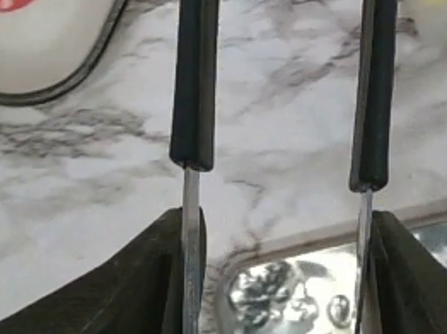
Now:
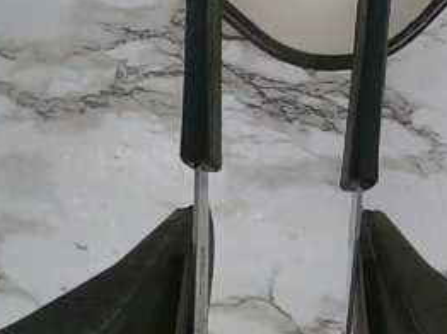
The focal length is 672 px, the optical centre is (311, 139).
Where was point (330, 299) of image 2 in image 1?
hidden
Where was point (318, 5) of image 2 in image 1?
[27, 54]
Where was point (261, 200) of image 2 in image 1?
[43, 230]
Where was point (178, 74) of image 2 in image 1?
out of view
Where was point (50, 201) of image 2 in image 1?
out of view
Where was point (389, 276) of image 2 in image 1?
on the gripper
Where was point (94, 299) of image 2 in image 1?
on the gripper
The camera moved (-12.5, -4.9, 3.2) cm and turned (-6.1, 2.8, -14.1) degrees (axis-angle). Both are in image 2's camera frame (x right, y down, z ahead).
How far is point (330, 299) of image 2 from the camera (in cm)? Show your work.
Same point in image 1: hidden, so can't triangulate
Depth ≈ 29.5 cm
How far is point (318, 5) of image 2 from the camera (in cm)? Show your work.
Same point in image 1: (27, 54)
Lens distortion: small
Corrected for the turn = (27, 54) rotated by (6.1, -2.8, 14.1) degrees = (20, -97)
Parallax in x = 20 - 318 = -298 px
Pixels from centre = 20 - 311 = -291 px
Depth = (focal length * move right - pixels from centre * move ahead) / parallax = (672 * (-12.5) - (-291) * 3.2) / (-298) = (-8400 - (-931.2)) / (-298) = -7468.8 / (-298) = 25.1 cm
